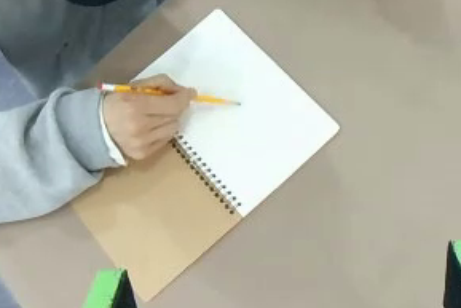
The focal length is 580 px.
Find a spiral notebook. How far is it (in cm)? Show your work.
Location: (157, 213)
Edge pixels: (92, 233), (280, 67)
Size in the image = √((280 - 92)² + (233 - 67)²) = 251 px
Physical size ≈ 28.2 cm
Depth = focal length · physical size / size in the image = 580 · 28.2 / 251 = 65.2 cm
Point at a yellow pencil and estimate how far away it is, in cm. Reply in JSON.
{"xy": [125, 90], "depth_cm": 58.4}
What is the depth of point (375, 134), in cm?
60.4
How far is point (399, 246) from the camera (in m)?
0.560
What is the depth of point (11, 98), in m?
1.677
